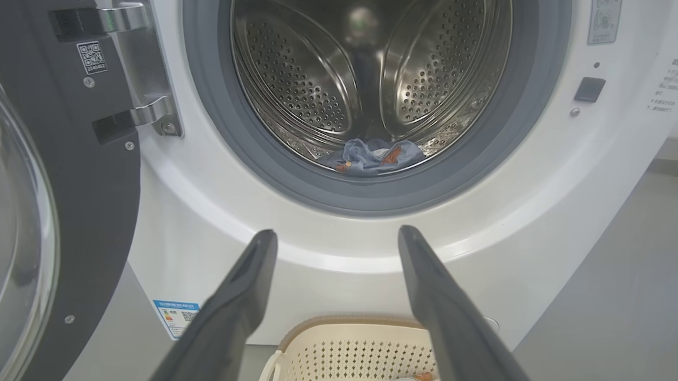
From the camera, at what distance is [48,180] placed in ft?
0.663

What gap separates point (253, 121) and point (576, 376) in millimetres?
649

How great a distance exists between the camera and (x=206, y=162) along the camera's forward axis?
321 millimetres

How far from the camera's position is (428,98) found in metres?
0.599

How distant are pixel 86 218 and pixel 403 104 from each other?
1.720 ft

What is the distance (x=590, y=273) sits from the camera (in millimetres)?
693

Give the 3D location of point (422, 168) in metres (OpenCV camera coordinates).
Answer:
(0.096, -0.025, 0.357)

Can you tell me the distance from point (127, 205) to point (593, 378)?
2.368ft

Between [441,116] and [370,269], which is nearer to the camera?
[370,269]

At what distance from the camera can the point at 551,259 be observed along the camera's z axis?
0.375 metres

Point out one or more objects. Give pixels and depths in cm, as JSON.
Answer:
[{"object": "steel drum", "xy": [296, 75], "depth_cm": 57.3}]

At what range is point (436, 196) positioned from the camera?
34.3 centimetres

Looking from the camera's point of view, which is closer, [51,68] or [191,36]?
[51,68]

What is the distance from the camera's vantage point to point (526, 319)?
0.456 m

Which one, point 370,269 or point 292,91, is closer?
point 370,269

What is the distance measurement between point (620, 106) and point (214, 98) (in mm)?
371

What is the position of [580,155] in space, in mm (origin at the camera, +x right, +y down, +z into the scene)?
(241, -35, 297)

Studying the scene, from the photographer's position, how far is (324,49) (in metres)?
0.534
